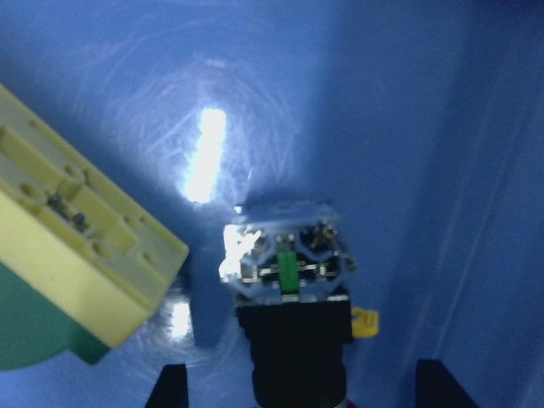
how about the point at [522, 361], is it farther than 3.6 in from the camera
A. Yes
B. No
A

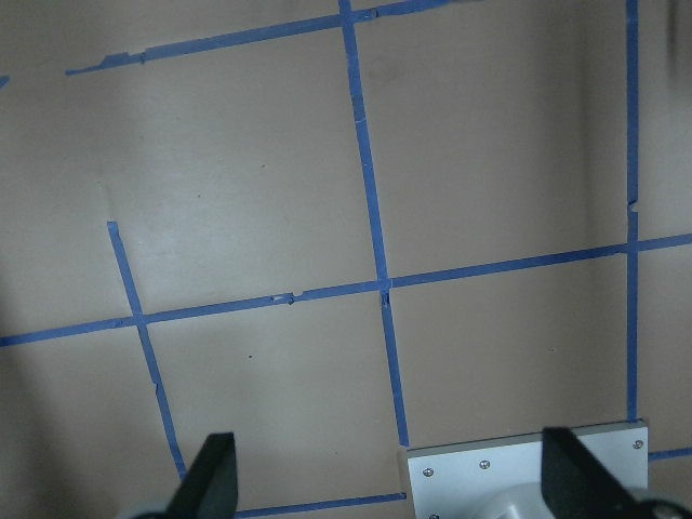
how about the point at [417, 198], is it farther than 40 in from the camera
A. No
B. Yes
A

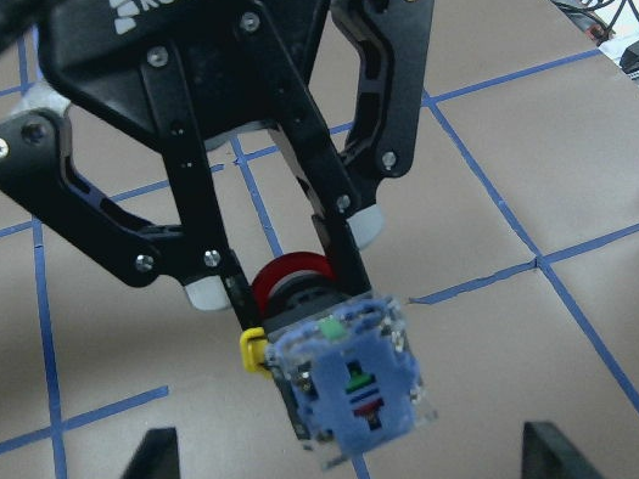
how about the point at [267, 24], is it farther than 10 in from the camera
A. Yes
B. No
B

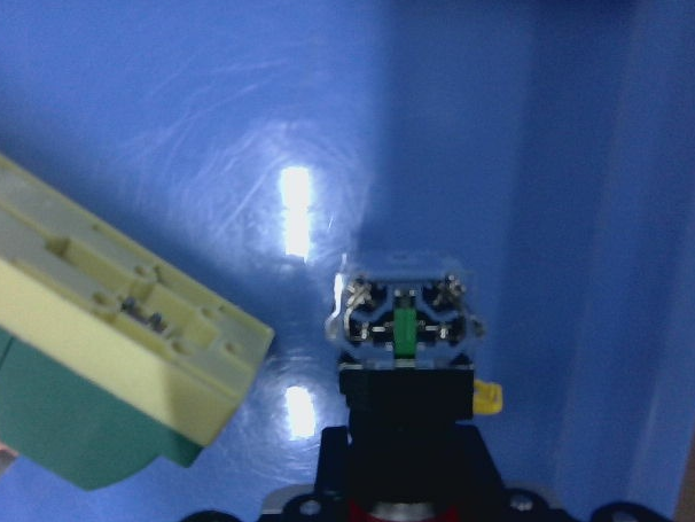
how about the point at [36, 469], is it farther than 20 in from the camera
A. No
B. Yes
A

